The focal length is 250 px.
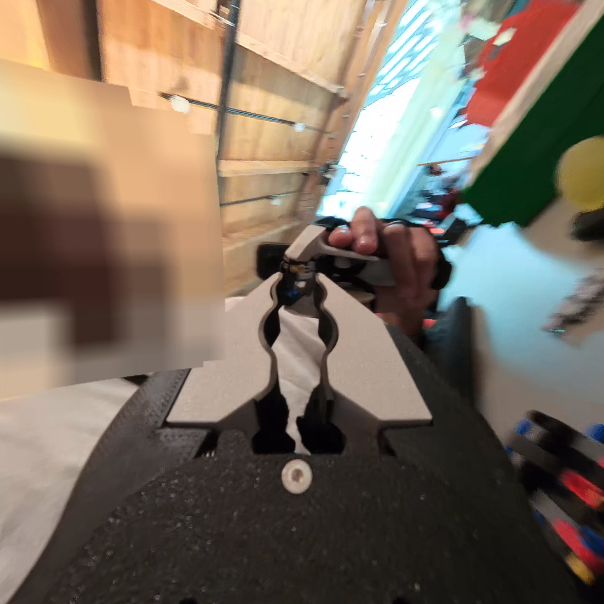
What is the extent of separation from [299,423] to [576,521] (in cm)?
20.9

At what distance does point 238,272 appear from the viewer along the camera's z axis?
4764mm

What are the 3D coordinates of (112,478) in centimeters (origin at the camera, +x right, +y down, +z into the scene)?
(-4.0, 3.7, 5.3)

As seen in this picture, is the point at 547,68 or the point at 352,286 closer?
the point at 352,286

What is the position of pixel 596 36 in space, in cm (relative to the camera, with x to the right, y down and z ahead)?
(31.5, -28.4, 27.1)

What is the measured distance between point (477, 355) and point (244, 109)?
13.074 feet

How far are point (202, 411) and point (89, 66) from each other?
7.693 ft

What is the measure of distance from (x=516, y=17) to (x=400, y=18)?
4533mm

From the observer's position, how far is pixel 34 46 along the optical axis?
127.0 centimetres

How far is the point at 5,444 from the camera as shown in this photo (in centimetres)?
23.5

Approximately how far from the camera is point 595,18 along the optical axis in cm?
27.9

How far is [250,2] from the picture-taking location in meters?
2.518

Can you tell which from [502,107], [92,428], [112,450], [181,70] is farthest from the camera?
[181,70]

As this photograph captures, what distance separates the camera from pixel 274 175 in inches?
180.50

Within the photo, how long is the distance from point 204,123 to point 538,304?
3.617 m

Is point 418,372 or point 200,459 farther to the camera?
point 418,372

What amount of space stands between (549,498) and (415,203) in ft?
17.964

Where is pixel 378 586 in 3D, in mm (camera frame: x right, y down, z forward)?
(11, 42, 38)

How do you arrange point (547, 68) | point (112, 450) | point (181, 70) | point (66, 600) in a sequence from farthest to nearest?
point (181, 70)
point (547, 68)
point (112, 450)
point (66, 600)

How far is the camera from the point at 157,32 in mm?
2057

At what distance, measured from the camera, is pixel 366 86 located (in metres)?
4.437

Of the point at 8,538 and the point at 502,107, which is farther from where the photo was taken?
the point at 502,107

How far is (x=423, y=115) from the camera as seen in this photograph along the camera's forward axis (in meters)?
4.946
